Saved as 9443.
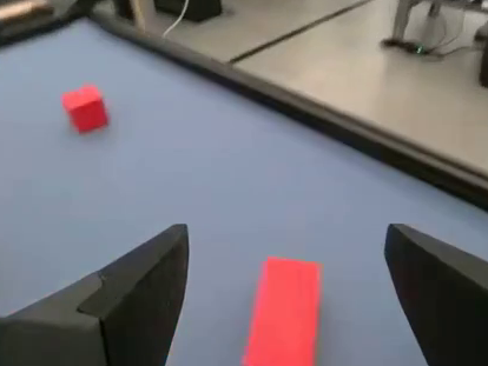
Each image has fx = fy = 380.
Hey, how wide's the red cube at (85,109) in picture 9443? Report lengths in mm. ~33 mm
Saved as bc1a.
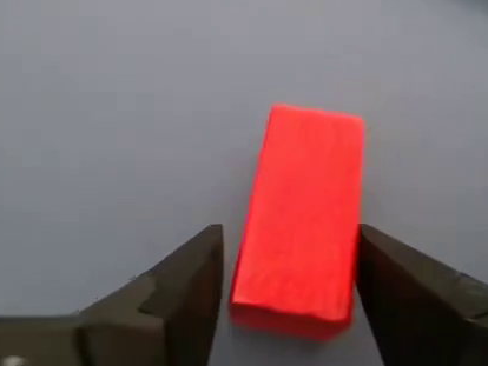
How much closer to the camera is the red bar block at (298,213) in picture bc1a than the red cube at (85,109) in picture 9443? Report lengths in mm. 244 mm
